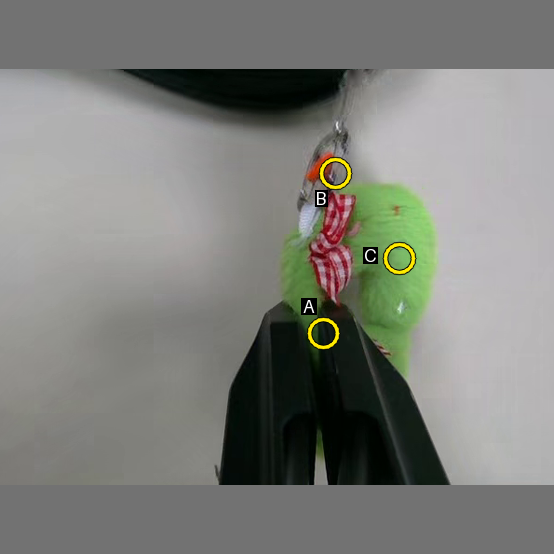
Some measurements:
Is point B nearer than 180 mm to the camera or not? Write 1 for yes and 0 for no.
1

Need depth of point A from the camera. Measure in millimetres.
76 mm

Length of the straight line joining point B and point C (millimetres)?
29 mm

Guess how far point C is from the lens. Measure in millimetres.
99 mm

